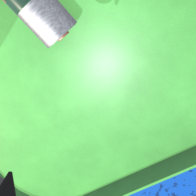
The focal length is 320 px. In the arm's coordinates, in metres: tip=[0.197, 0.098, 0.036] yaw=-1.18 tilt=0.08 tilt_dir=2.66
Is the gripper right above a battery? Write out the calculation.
Battery: at (43, 18)
Spot straight below the gripper: (143, 69)
Gap right in the image ~ -0.060 m
Gap up in the image ~ 0.040 m
Image right, in the arm's axes = (cos(yaw), sin(yaw)) = (cos(-1.18), sin(-1.18)) = (0.381, -0.925)
Image up, in the arm's axes = (-sin(yaw), cos(yaw)) = (0.925, 0.381)
Move = gap right * image right + gap up * image up = -0.060 * (0.381, -0.925) + 0.040 * (0.925, 0.381) = (0.014, 0.071) m
Target = tip + move = (0.197, 0.098) + (0.014, 0.071) = (0.211, 0.169) m
Length of the move = sqrt(0.014**2 + 0.071**2) = 0.072 m
Lined up (within 0.02 m)? 0.072 >= 0.02, so no
